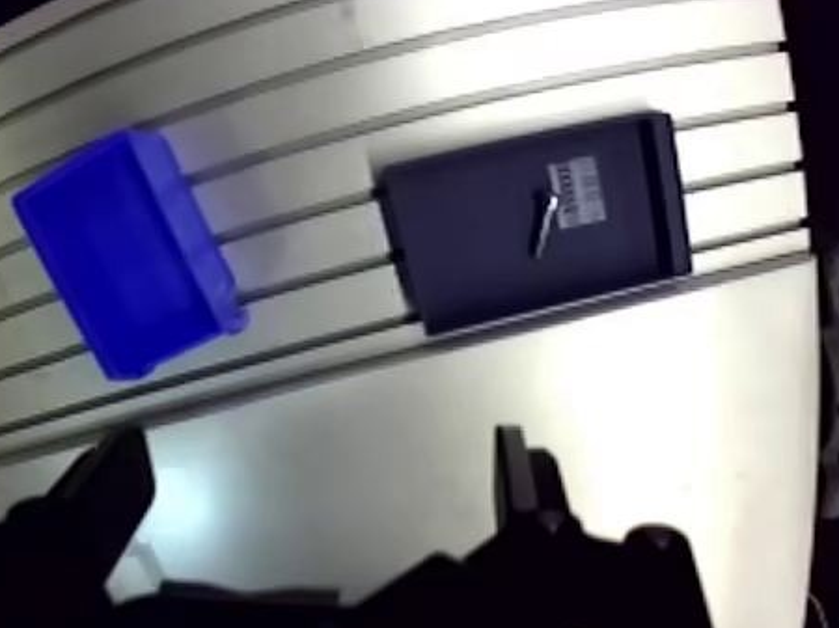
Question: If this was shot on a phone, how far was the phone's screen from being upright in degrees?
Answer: ~73°

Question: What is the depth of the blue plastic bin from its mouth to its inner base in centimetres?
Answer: ~7.1cm

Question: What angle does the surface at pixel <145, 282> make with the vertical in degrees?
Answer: ~87°

